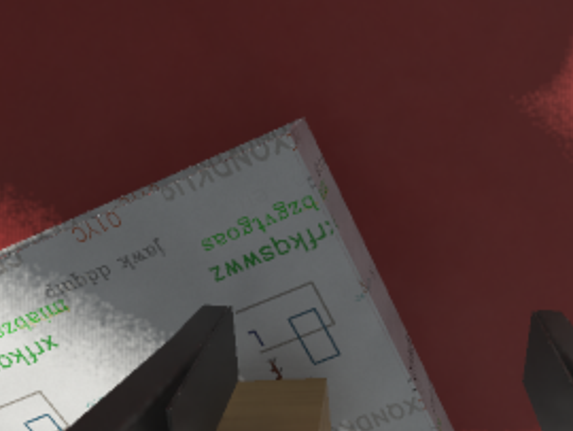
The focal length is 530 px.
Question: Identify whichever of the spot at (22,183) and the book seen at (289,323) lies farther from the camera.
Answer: The spot at (22,183)

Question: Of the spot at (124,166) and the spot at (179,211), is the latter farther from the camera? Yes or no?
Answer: No

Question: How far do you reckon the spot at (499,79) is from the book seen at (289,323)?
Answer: 0.095 m

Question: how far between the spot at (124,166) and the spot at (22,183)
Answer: 0.032 m

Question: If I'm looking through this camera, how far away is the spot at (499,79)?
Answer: 0.150 m

